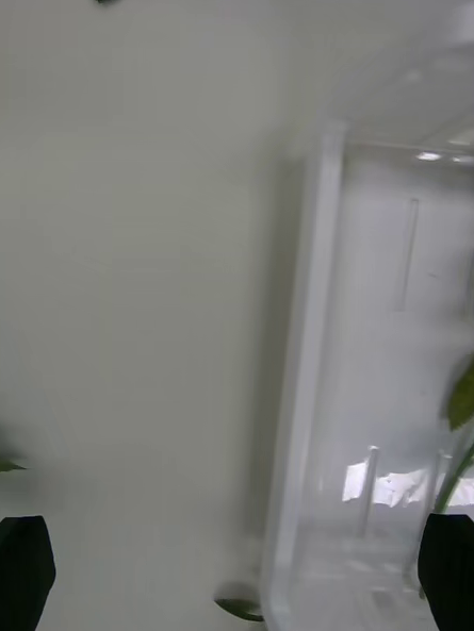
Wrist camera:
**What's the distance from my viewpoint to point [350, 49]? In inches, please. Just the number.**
10.4

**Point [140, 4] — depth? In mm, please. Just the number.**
255

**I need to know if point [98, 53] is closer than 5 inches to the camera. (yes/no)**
No.

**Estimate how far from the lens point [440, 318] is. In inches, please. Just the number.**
11.2

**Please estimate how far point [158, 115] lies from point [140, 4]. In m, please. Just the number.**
0.064

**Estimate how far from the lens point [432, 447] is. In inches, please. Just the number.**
11.9

